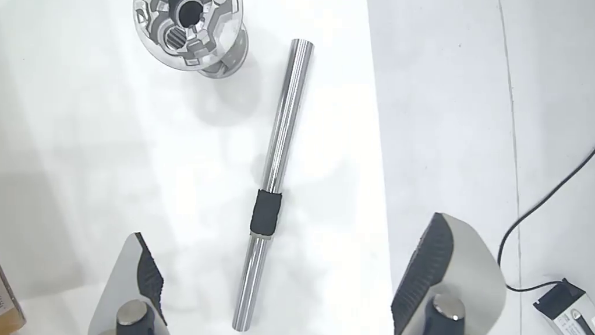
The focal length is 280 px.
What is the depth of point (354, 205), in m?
0.222
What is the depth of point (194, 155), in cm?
21.4
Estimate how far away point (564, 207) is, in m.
0.758
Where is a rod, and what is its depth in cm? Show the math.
Pixel: (281, 141)
Edge pixels: (239, 331), (305, 40)
Apparent span = sqrt((305 - 239)^2 + (331 - 40)^2) = 298 px
True span ≈ 23.6 cm
Depth = focal length * true span / apparent span = 280 * 23.6 / 298 = 22.2 cm
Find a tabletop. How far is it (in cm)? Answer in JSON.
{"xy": [78, 160], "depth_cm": 21.6}
